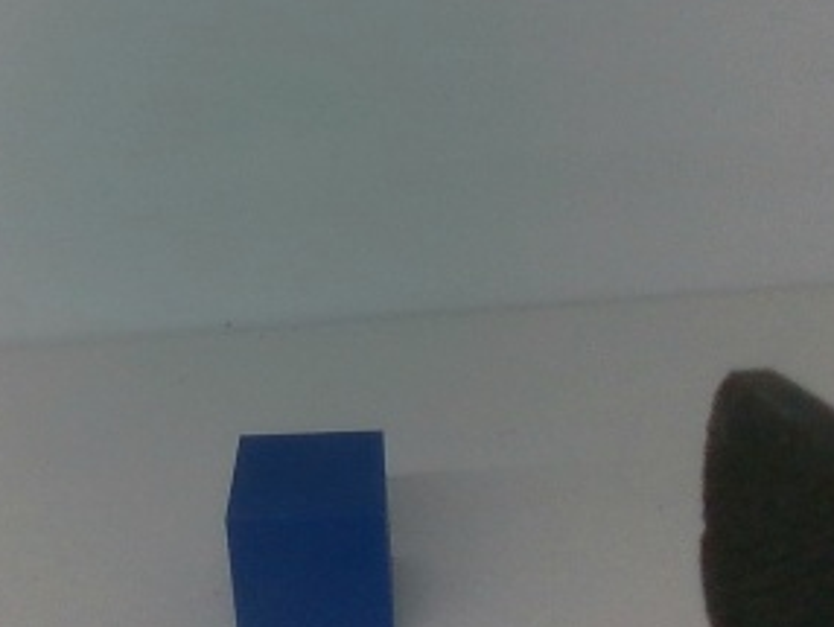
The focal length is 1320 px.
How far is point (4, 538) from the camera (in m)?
0.511
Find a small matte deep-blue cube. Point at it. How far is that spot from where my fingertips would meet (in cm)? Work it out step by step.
Where the fingertips would meet: at (302, 487), depth ≈ 11.9 cm
Small matte deep-blue cube: at (307, 538), depth ≈ 41.3 cm
Ahead = object depth - fingertip depth = 41.3 - 11.9 = 29.4 cm
Right of the fingertips ≈ 1.2 cm
Down from the fingertips ≈ 9.2 cm
Distance = √(ahead² + right² + down²) = √(29.4² + 1.2² + 9.2²) = 30.8 cm
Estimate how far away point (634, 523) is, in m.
0.485
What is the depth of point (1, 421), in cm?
59.9
